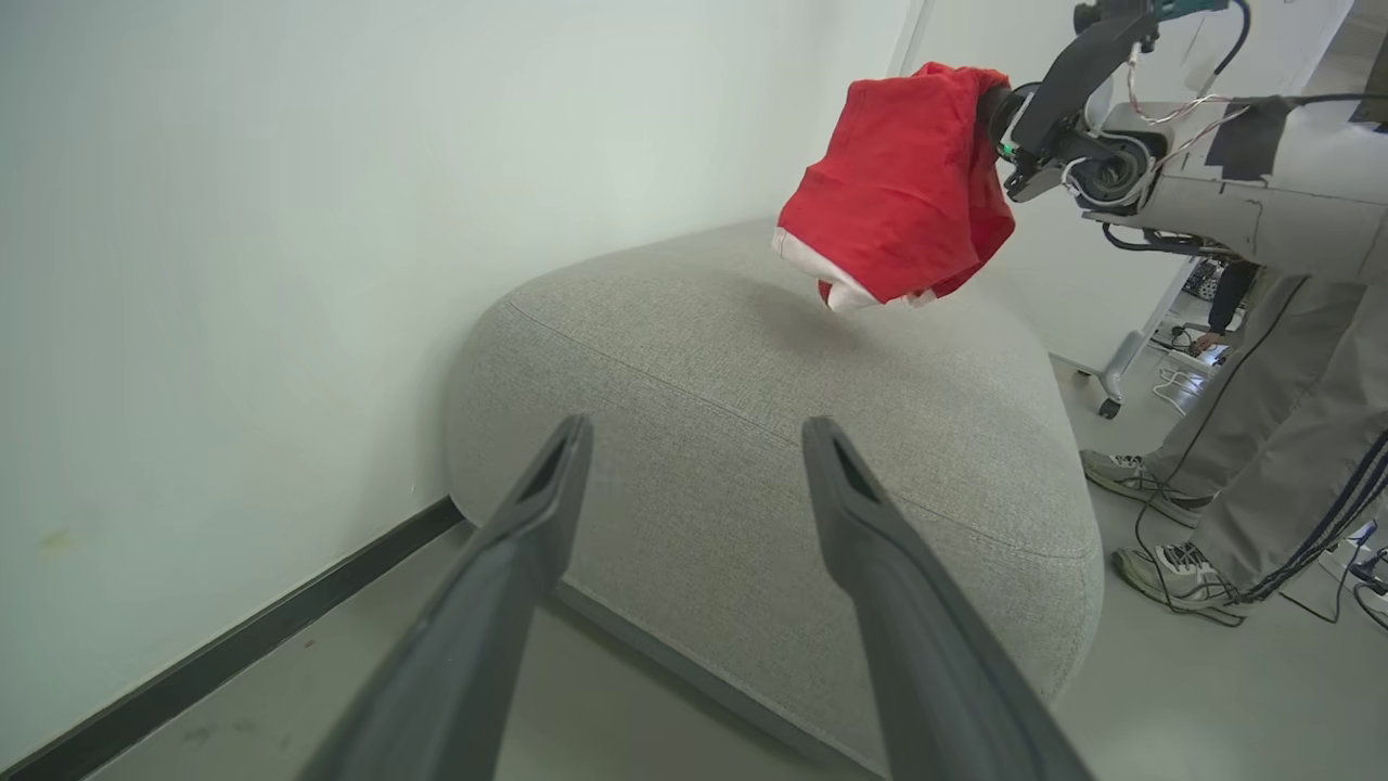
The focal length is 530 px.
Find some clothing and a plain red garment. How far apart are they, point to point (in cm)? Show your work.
Clothing: at (1288, 453), depth ≈ 69.9 cm
Plain red garment: at (898, 209), depth ≈ 37.3 cm
Difference in the image plane ≈ 71.5 cm
Depth difference = 69.9 − 37.3 = 32.6 cm
Distance = √(difference in the image plane² + depth difference²) = √(71.5² + 32.6²) = 78.6 cm
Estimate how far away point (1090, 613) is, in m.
0.349
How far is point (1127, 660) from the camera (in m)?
0.735
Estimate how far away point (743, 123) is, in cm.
81.2
